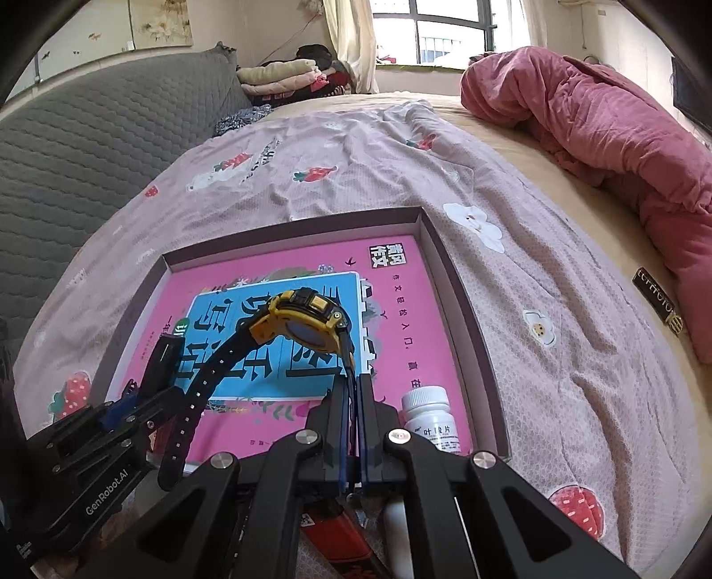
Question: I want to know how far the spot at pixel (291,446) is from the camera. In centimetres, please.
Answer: Approximately 7.2 centimetres.

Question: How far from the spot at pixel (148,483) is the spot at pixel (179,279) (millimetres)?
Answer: It comes to 226 millimetres.

